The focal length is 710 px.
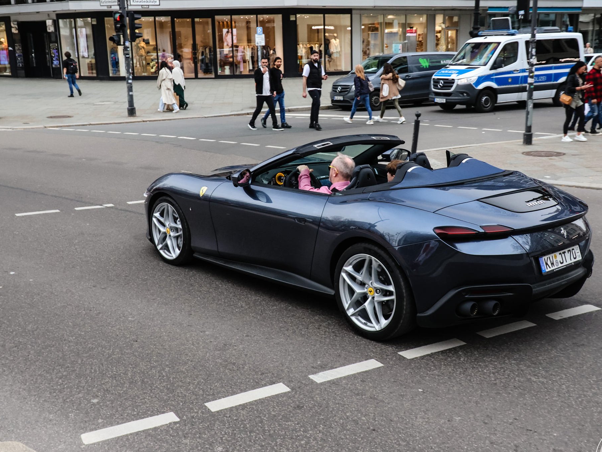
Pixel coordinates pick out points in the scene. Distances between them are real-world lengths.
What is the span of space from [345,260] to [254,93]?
26.0 m

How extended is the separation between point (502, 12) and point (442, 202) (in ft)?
124

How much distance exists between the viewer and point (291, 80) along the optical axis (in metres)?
37.3

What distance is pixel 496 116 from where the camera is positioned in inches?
808

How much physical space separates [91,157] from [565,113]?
13197mm

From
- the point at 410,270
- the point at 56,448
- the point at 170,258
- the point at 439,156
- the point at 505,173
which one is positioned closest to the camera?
the point at 56,448

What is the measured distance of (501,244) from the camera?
14.6ft

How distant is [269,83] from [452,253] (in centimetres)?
1471

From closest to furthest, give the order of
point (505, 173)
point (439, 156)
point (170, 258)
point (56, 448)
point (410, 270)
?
1. point (56, 448)
2. point (410, 270)
3. point (505, 173)
4. point (170, 258)
5. point (439, 156)

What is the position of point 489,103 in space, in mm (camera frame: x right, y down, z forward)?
(5807, -3785, 21531)

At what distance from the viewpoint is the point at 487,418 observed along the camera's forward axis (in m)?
3.80

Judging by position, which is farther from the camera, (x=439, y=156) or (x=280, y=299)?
(x=439, y=156)

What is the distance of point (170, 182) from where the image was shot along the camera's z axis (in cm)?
665

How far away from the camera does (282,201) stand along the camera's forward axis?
5.52m

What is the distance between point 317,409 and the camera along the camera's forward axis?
3.95 m

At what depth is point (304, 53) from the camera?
39075mm

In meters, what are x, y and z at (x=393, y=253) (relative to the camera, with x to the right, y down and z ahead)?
(0.60, 0.18, 4.60)

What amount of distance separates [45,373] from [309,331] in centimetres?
178

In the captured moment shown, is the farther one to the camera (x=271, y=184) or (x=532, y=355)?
(x=271, y=184)

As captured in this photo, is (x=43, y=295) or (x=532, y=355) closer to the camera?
(x=532, y=355)

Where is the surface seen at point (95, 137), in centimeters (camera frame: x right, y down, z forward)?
(-512, -221, 1780)

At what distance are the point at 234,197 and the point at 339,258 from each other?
4.27 feet

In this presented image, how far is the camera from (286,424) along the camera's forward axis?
3.79 m
